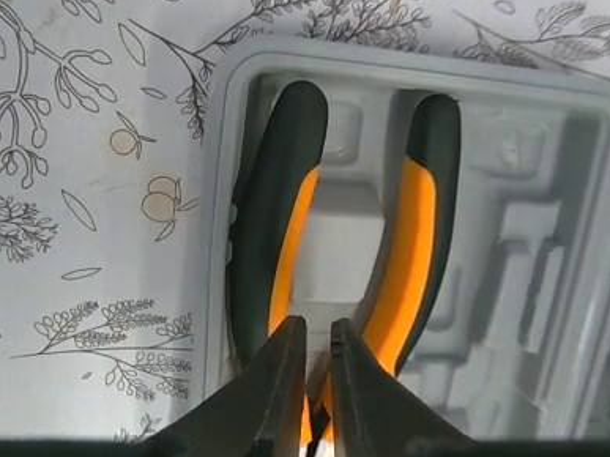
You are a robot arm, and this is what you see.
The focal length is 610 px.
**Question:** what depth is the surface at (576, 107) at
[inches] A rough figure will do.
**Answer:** roughly 7 in

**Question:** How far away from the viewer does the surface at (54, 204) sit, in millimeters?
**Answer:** roughly 171 mm

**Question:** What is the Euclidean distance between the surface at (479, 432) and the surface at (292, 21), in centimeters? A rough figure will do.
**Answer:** roughly 15 cm

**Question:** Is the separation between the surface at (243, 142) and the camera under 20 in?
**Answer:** yes

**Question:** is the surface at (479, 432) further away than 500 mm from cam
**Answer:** no

